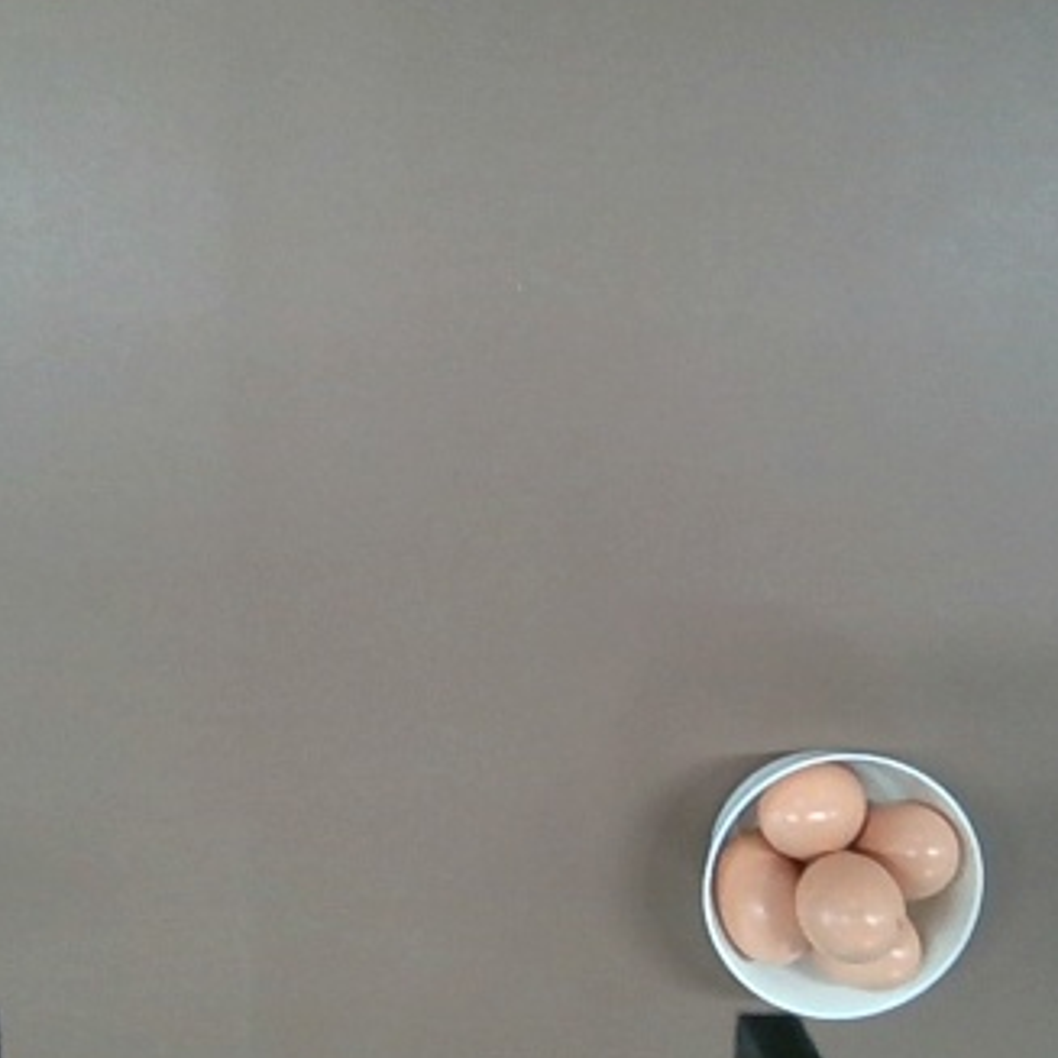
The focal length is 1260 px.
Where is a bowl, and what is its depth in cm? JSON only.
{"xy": [946, 917], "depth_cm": 53.1}
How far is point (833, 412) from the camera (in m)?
0.542
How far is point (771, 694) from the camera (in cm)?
56.0
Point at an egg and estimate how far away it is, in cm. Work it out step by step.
Pixel: (758, 878)
Edge pixels: (752, 832), (765, 964)
Apparent size = √((765 - 752)² + (964 - 832)²) = 133 px
Real size ≈ 5.5 cm
Depth = focal length × real size / apparent size = 1260 × 5.5 / 133 = 52.1 cm
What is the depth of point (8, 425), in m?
0.547
